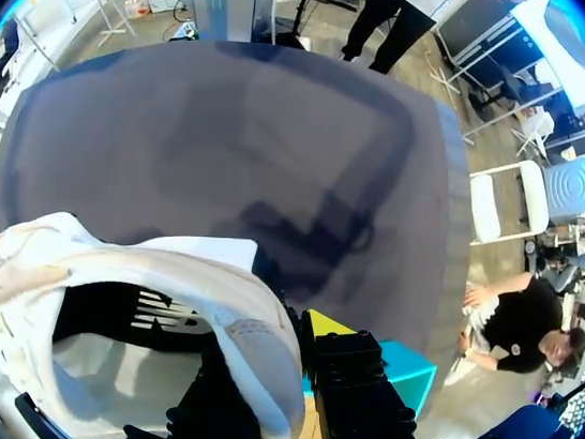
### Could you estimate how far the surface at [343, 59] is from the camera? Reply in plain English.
Approximately 1.343 meters.

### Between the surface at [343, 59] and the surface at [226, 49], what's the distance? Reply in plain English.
approx 1.339 meters

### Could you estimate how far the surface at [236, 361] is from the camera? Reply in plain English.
Depth: 0.059 meters.

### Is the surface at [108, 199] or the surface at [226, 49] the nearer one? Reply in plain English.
It looks like the surface at [108, 199] is nearer.

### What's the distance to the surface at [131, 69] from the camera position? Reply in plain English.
Somewhere near 0.354 meters.

